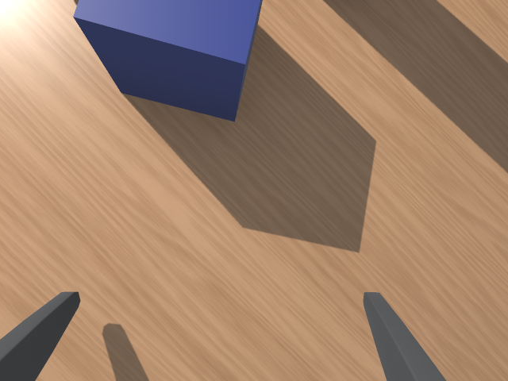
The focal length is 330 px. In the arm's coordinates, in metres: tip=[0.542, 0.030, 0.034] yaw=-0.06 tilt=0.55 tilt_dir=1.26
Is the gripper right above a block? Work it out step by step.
Block: at (175, 49)
Where the gripper would land: (220, 289)
Gap right in the image ≈ -0.015 m
Gap up in the image ≈ 0.072 m
Image right, in the arm's axes = (cos(yaw), sin(yaw)) = (cos(-0.06), sin(-0.06)) = (0.998, -0.060)
Image up, in the arm's axes = (-sin(yaw), cos(yaw)) = (0.060, 0.998)
Move = gap right × image right + gap up × image up = -0.015 × (0.998, -0.060) + 0.072 × (0.060, 0.998) = (-0.011, 0.073) m
Target = tip + move = (0.542, 0.030) + (-0.011, 0.073) = (0.531, 0.103) m
Distance to move = √((-0.011)² + 0.073²) = 0.074 m
Lined up (within 0.02 m)? 0.074 ≥ 0.02, so no
